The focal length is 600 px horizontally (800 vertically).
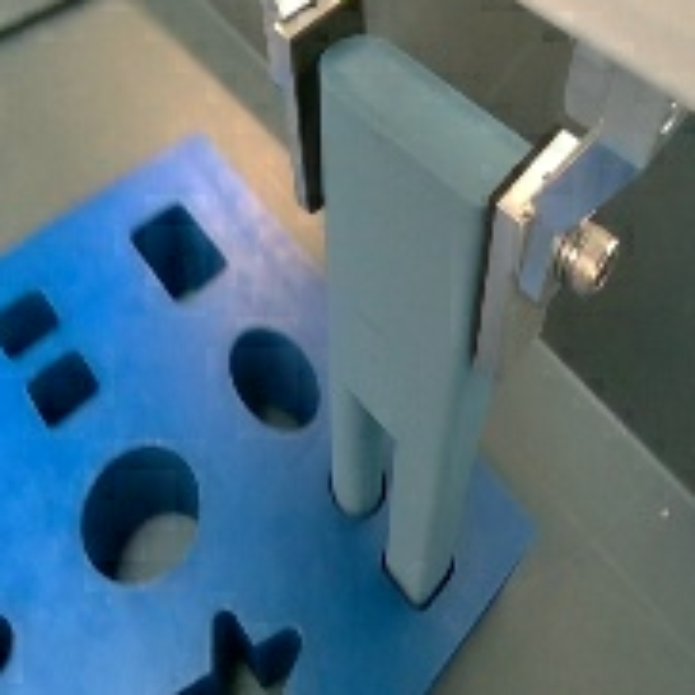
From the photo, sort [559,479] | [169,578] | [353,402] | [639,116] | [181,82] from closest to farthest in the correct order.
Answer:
[639,116]
[353,402]
[169,578]
[559,479]
[181,82]

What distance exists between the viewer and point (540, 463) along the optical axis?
0.300 m

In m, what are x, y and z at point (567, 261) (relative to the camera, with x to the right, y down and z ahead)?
(0.039, -0.011, 0.104)

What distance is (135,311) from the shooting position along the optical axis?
0.876 feet

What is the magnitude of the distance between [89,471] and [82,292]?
6.9 cm

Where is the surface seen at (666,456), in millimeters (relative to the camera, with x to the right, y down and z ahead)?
(167, 43, 301)

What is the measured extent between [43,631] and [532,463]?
22.2 centimetres

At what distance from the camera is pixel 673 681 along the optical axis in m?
0.254

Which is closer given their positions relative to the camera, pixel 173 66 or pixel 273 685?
pixel 273 685

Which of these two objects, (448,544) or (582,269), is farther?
(448,544)

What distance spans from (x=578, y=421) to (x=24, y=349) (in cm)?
27.5

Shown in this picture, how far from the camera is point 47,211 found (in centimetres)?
35.3

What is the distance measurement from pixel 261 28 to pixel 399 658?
333 millimetres

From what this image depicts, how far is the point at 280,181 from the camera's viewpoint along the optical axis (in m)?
0.378

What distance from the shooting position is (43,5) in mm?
434

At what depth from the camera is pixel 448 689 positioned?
0.813 feet

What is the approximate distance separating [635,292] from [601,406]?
53mm

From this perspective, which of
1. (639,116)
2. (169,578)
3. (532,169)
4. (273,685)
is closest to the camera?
(639,116)

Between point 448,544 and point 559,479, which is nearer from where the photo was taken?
point 448,544

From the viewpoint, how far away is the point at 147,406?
24.6 cm

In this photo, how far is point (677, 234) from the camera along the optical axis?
266 mm

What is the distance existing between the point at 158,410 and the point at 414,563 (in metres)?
0.116

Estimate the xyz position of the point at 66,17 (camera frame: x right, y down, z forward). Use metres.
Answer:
(-0.199, -0.176, 0.437)
